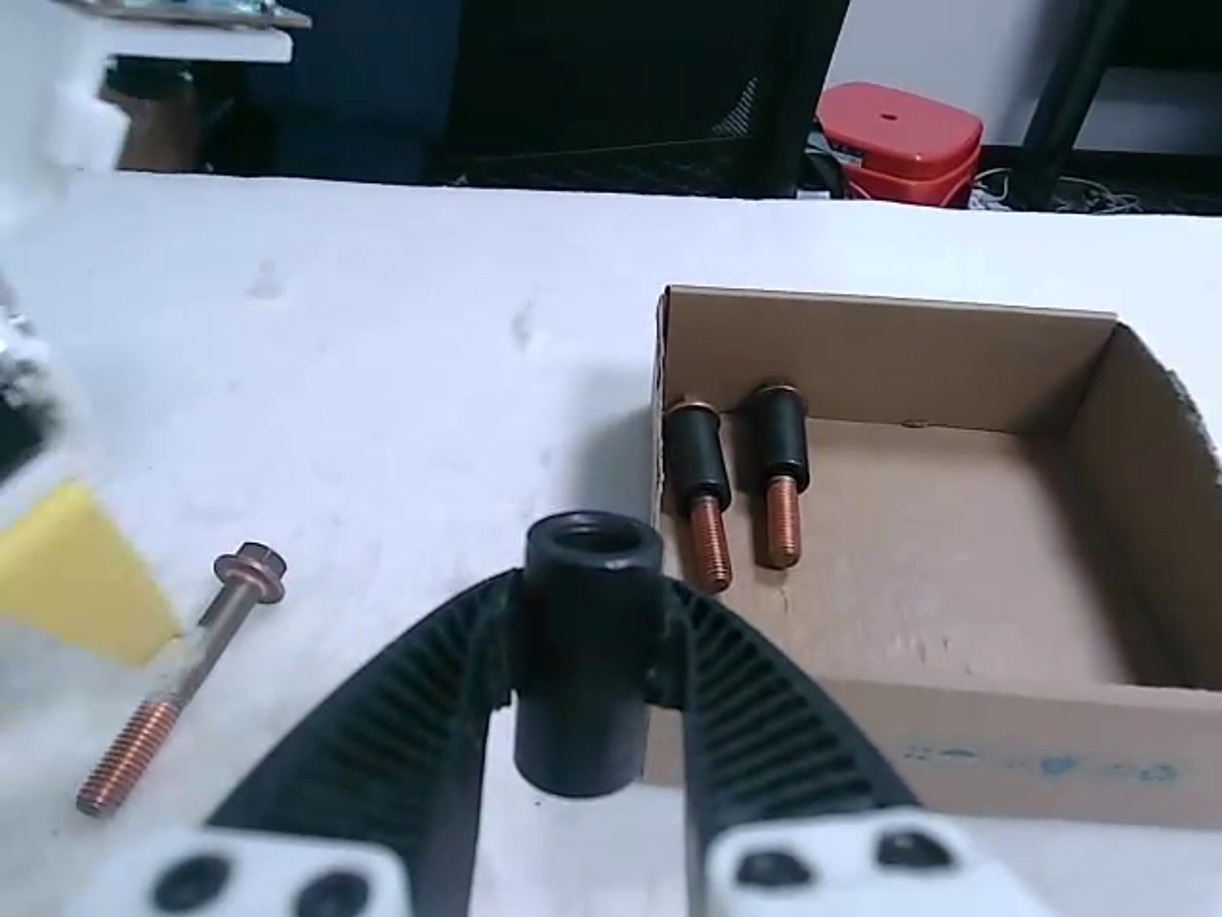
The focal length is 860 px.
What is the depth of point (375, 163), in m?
0.570
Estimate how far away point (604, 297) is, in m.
0.380
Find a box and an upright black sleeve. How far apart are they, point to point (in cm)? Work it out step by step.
Box: at (862, 310), depth ~ 28.9 cm
Upright black sleeve: at (589, 669), depth ~ 11.6 cm
Gap across the image ~ 11.5 cm
Depth gap = 28.9 - 11.6 = 17.3 cm
Total distance = sqrt(gap across the image**2 + depth gap**2) = sqrt(11.5**2 + 17.3**2) = 20.8 cm
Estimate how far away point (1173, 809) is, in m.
0.218
